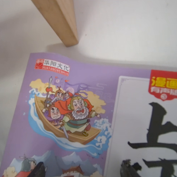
Input: How far back from the lens is the purple book at pixel [72, 73]?
Output: Somewhere near 11.3 cm.
Input: How far must the arm move sideways so the gripper is aligned with the purple book at pixel [72, 73]?
Output: 0.9 cm to the left, approximately.
